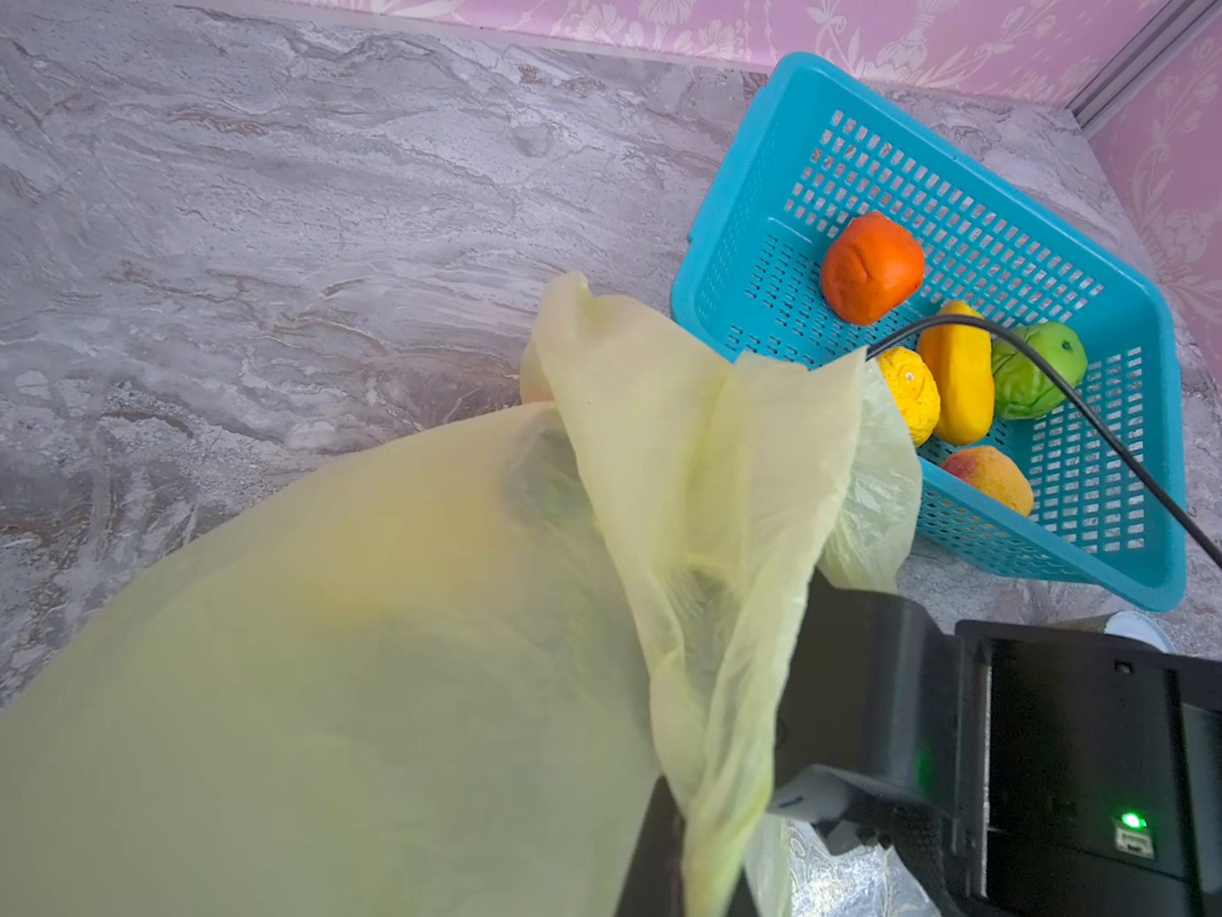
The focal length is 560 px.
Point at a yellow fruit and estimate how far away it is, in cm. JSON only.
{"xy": [905, 371], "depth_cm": 37.7}
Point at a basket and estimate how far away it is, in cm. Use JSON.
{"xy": [828, 155], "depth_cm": 42.9}
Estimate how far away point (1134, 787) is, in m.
0.14
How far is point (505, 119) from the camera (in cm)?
42.1
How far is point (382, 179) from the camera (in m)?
0.37
